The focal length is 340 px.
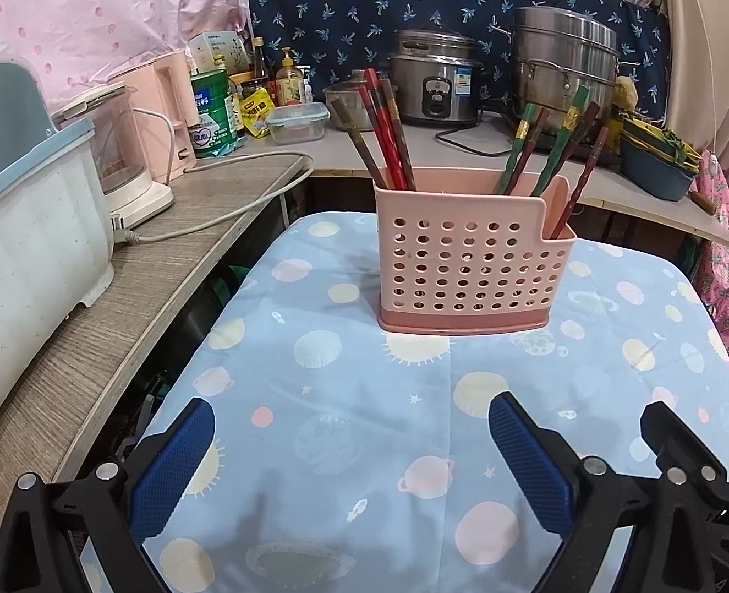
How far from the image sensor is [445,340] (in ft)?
1.064

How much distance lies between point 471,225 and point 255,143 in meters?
0.693

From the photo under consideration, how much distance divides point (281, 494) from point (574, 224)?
744mm

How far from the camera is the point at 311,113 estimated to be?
2.264 feet

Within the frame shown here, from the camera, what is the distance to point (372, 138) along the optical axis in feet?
2.377

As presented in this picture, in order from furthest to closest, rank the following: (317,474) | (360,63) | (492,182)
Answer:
(360,63) > (492,182) > (317,474)

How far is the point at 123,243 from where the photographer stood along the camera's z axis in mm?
384

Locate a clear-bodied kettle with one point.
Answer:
[119,162]

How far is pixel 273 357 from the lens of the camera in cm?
31.6

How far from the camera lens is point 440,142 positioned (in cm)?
69.5

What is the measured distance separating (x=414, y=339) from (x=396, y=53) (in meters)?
0.764

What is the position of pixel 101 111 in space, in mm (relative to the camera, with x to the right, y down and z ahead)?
(-382, -275, 327)

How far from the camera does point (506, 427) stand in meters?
0.092

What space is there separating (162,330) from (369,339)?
7.99 inches

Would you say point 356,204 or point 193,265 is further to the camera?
point 356,204

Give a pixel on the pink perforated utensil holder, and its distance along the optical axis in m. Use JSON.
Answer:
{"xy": [470, 265], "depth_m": 0.279}

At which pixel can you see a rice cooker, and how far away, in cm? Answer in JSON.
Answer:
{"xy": [436, 87], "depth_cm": 69.7}

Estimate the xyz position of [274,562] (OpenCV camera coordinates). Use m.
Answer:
(-0.060, 0.186, 0.175)

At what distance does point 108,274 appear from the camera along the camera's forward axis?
309mm

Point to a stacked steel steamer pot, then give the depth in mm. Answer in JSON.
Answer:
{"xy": [565, 61], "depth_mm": 508}

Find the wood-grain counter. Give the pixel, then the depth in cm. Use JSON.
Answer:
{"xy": [140, 327], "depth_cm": 26.3}

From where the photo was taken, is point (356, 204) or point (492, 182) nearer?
point (492, 182)
